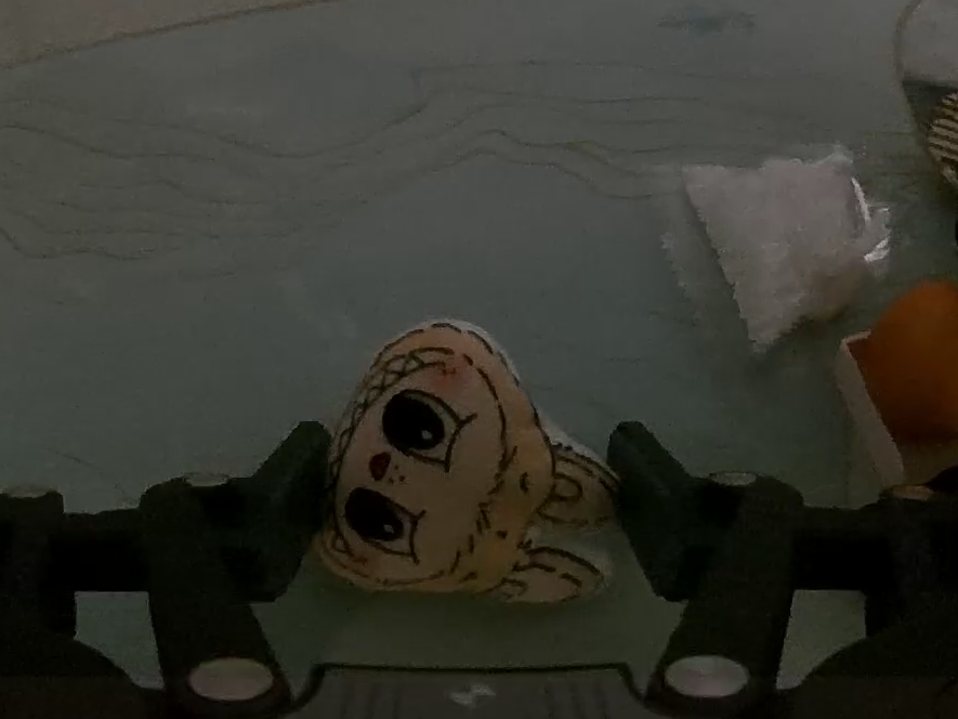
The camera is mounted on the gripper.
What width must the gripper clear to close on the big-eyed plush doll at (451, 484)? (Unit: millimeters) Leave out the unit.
47
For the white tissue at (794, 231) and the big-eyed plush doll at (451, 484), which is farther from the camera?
white tissue
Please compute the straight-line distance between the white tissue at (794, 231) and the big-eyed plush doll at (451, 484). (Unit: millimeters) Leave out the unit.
110
